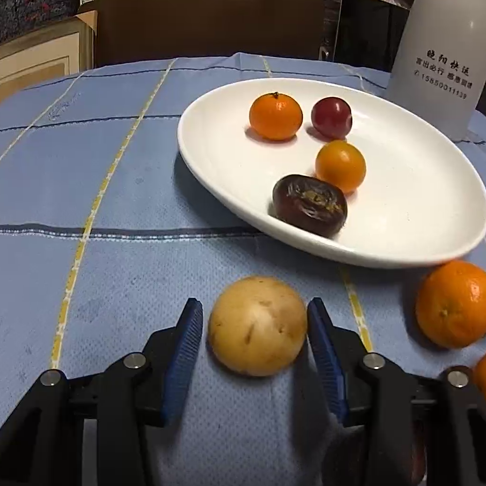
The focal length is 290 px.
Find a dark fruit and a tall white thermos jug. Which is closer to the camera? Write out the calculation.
Dark fruit: pixel (309, 204), depth ≈ 15.3 cm
Tall white thermos jug: pixel (442, 61), depth ≈ 25.6 cm
Compare the depths: 15.3 < 25.6
Answer: dark fruit
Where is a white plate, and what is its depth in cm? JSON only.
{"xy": [419, 208], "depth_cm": 20.4}
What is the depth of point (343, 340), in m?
0.09
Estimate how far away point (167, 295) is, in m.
0.14
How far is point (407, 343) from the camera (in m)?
0.13
